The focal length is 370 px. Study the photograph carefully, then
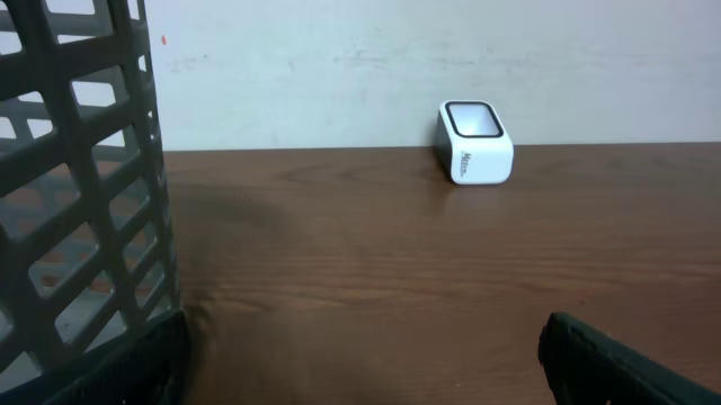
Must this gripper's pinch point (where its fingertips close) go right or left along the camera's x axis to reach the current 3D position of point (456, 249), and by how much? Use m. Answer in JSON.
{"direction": "right", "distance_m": 0.102}

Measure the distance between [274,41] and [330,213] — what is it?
271 mm

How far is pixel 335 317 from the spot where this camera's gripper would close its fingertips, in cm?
22.3

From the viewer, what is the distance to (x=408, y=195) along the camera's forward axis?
0.49 m

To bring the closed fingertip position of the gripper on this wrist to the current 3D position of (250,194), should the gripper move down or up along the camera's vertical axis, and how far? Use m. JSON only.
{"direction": "up", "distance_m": 0.046}

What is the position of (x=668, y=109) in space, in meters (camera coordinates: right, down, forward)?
(0.554, -0.170, 0.656)

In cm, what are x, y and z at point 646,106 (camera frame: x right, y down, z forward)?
(50.6, -17.3, 64.6)

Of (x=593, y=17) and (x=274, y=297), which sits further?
(x=593, y=17)

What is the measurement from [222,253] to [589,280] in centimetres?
37.0

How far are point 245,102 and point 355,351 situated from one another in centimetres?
42.9

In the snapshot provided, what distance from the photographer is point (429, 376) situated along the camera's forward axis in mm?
263

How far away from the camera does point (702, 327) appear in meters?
0.31

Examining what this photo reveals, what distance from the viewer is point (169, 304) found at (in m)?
0.22

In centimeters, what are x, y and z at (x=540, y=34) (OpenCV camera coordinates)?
(27.3, -26.0, 55.8)

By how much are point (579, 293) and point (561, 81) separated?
1.334ft

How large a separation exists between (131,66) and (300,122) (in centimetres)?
44.9

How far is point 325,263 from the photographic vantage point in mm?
367

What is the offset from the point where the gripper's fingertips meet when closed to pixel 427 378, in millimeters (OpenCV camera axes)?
(47, 92, 166)

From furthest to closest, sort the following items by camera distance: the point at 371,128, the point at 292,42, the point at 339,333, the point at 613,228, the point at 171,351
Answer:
the point at 371,128, the point at 292,42, the point at 613,228, the point at 339,333, the point at 171,351

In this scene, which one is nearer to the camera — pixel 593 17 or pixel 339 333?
pixel 339 333

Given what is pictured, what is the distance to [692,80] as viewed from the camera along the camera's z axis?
63.0 centimetres

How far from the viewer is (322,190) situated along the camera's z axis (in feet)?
1.62

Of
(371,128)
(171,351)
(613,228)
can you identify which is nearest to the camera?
(171,351)

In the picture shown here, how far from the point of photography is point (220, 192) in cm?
47.9

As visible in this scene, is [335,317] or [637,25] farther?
[637,25]

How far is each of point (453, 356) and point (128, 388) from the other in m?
0.25

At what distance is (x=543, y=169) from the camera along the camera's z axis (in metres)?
0.57
